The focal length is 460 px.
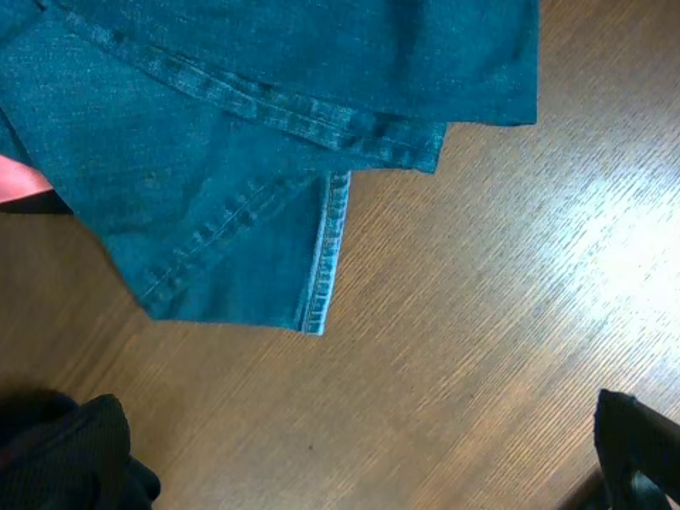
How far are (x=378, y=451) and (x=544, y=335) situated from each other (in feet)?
0.450

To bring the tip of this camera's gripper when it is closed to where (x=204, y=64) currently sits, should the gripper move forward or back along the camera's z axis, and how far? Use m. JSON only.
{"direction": "forward", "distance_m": 0.112}

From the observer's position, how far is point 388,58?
0.227 m

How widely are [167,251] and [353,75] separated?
0.146m

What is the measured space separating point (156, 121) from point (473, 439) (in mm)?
279

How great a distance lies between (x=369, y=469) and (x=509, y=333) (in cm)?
13.5

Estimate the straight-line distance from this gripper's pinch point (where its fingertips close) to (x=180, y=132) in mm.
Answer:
177

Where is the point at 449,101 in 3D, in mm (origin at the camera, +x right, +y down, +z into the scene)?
(58, -81, 240)

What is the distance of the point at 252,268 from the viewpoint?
0.952 ft

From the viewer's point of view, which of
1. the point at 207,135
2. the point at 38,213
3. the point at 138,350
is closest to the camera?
the point at 207,135

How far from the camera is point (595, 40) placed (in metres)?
0.269

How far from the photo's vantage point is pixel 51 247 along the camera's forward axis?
11.60 inches

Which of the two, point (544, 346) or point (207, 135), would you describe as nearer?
point (207, 135)

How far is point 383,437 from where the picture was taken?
0.315 metres

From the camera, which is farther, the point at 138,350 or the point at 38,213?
the point at 138,350

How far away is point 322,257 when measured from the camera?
285 millimetres

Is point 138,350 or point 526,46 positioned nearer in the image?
point 526,46

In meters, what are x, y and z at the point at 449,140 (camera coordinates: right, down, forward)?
(0.067, -0.070, 0.280)

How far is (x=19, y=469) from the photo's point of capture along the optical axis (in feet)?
0.217

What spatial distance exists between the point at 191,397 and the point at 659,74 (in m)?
0.360

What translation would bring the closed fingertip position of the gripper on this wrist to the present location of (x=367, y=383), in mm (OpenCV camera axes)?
(18, 51, 214)

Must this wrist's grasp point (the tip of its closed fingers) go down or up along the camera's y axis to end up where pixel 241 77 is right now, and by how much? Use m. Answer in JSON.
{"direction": "up", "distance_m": 0.118}

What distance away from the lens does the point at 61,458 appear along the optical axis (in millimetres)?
74

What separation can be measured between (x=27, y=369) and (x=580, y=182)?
0.381 m

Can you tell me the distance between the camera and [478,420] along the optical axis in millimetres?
313

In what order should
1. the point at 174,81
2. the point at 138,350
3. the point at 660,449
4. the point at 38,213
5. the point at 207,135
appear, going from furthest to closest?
the point at 138,350
the point at 38,213
the point at 207,135
the point at 174,81
the point at 660,449

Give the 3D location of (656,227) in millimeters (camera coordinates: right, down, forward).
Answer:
(201, -18, 287)
